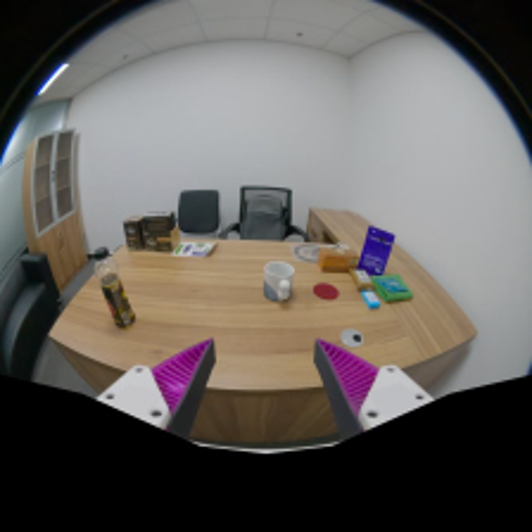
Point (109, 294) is 11.7 cm above the table.
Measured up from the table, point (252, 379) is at 0.0 cm.
